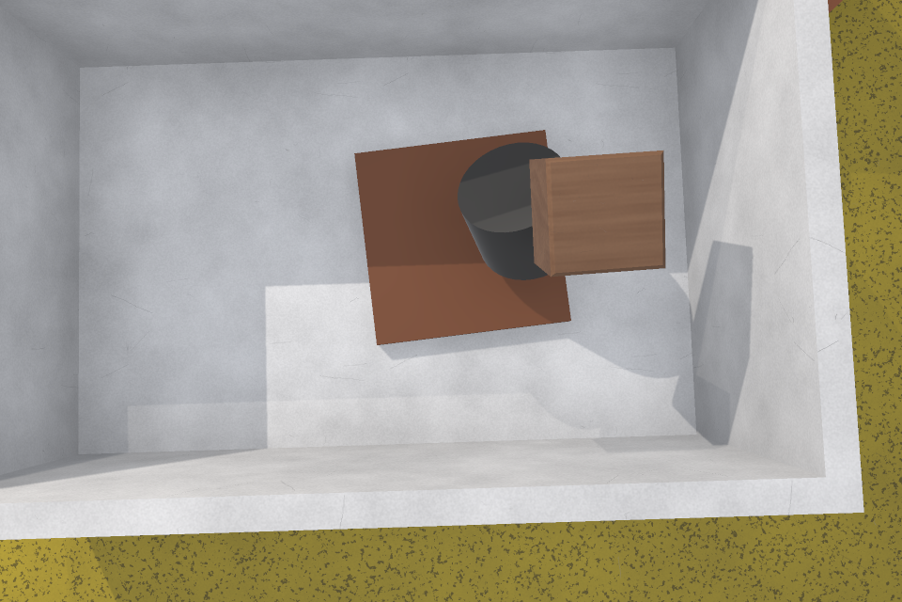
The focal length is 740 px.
Q1. Which one is closer up, the cube at (598,213) or point (171,584)? Return JSON.
A1. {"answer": "cube at (598,213)"}

Q2. Depth reading at the tile at (440,248), in millimetres? Return JSON.
A2. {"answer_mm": 334}

Q3. What's the as-the-crow-flies distance from the tile at (440,248) to the cube at (598,213), in millimetres? Return JSON.
A3. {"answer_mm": 106}

Q4. Point (319,526) and point (51,514): distance, in millimetres? Return JSON.
A4. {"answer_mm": 79}

